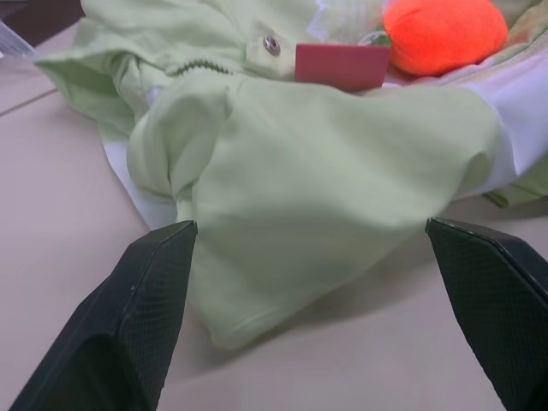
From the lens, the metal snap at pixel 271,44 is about 8.4 inches away.
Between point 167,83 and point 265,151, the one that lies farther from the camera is point 167,83.
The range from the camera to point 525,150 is 5.6 inches.
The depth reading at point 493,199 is 6.8 inches.
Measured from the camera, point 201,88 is 4.8 inches away.
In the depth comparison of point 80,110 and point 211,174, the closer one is point 211,174.
